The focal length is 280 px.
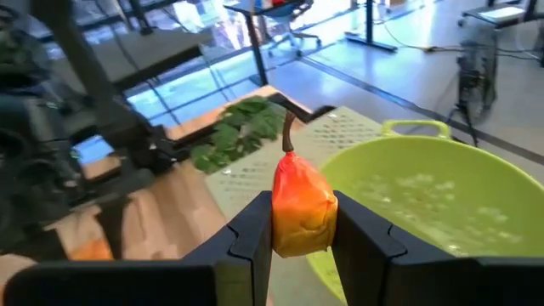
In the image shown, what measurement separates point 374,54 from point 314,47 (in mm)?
841

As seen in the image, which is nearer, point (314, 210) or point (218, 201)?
point (314, 210)

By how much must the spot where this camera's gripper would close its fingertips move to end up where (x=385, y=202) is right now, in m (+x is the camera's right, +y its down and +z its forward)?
(0.080, 0.022, 0.120)

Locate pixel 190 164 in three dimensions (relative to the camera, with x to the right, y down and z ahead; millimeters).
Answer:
(-203, 25, 638)

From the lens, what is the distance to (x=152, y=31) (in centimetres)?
119.4

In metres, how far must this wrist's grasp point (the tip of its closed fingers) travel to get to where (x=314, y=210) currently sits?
0.021

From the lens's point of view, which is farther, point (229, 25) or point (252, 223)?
point (229, 25)

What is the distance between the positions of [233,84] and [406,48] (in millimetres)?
1921

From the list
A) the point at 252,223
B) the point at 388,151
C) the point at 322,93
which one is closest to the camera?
the point at 252,223

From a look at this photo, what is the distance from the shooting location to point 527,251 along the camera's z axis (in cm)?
16.6

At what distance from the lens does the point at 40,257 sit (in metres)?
0.280

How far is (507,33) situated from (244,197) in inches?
132.89

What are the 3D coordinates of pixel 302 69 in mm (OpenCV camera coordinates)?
(271, -943, 3062)

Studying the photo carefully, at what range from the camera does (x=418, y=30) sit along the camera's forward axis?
315.8 cm

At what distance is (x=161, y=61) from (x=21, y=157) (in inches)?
29.16

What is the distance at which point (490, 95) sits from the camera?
1.615 m

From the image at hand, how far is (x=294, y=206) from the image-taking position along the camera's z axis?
0.090 m

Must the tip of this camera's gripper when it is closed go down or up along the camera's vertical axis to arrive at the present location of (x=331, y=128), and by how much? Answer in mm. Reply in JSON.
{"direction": "up", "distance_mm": 53}

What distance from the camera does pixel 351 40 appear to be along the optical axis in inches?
135.28

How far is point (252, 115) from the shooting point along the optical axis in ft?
1.737

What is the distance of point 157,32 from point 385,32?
296.3 centimetres

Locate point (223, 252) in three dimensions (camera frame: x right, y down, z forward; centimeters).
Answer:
(-1.2, 2.2, 6.0)

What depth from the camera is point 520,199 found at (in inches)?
6.89

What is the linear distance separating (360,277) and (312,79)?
9.464 feet

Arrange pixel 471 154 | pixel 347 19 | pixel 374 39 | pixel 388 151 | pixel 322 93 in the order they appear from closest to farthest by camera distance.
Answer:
pixel 471 154
pixel 388 151
pixel 322 93
pixel 374 39
pixel 347 19

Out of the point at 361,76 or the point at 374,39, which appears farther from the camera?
the point at 374,39

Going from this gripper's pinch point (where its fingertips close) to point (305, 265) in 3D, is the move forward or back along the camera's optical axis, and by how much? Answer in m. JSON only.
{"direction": "forward", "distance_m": 0.123}
